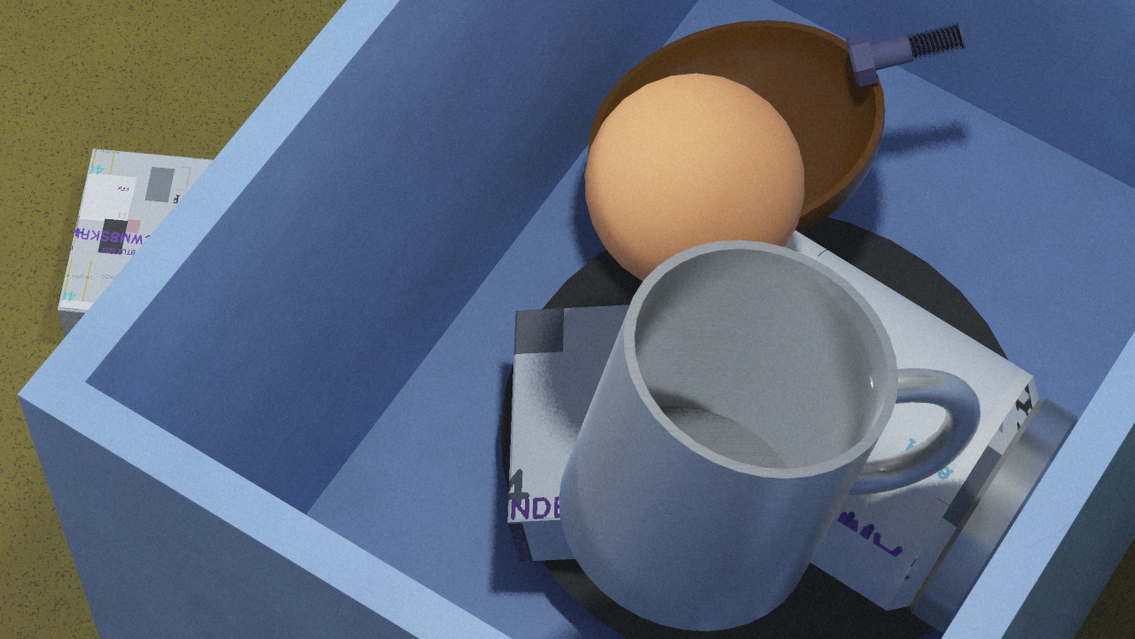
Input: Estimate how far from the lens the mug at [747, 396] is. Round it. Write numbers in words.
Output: Eighty-eight centimetres.
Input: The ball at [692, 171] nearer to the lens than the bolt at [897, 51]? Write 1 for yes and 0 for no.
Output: 1
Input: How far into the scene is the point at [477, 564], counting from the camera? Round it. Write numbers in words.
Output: One hundred one centimetres.
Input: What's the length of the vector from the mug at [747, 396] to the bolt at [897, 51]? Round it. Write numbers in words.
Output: Eighteen centimetres.
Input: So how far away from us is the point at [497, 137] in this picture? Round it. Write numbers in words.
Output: One hundred centimetres.
